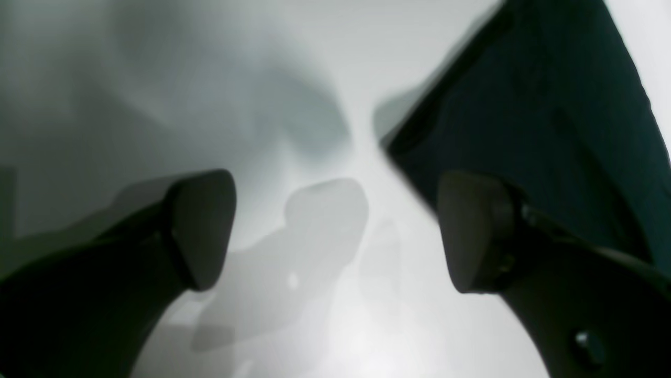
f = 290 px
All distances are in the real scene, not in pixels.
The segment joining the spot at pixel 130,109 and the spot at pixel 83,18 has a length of 3.6 cm.
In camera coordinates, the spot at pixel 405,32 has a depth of 16.0 cm.
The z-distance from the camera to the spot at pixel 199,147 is 11.4 cm.
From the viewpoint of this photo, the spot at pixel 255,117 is 12.4 cm away.
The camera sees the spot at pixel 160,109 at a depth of 11.0 cm.
